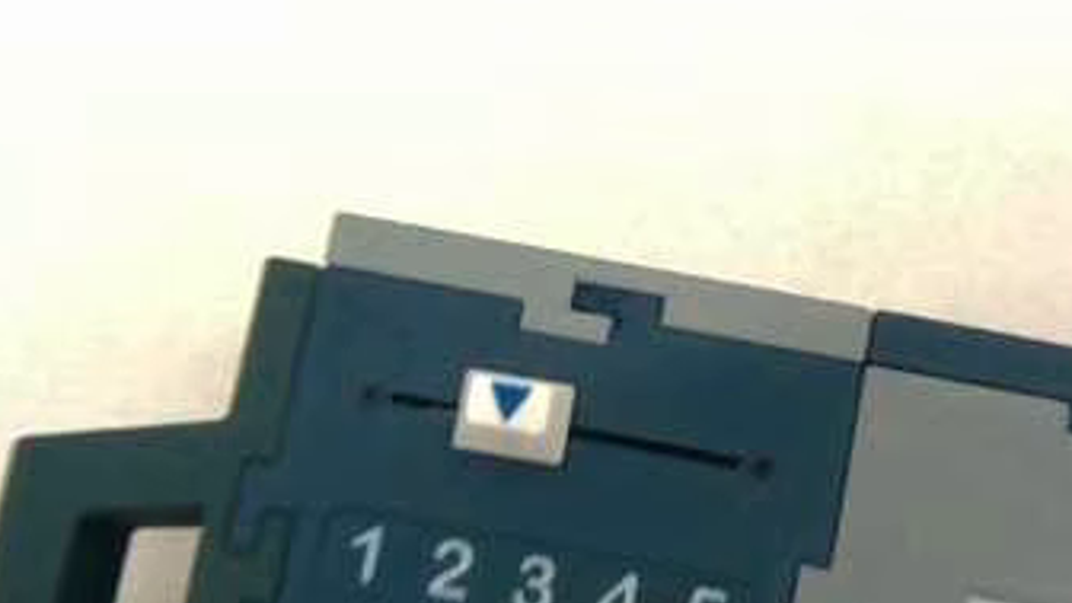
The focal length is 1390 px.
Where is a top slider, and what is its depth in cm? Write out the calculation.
Pixel: (508, 406)
Endpoints: (456, 406), (569, 427)
Apparent span = sqrt((569 - 456)^2 + (427 - 406)^2) = 115 px
Real span: about 2.0 cm
Depth = focal length * real span / apparent span = 1390 * 2.0 / 115 = 24.2 cm
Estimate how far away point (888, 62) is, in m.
0.346
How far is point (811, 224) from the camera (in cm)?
34.0
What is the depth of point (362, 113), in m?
0.346
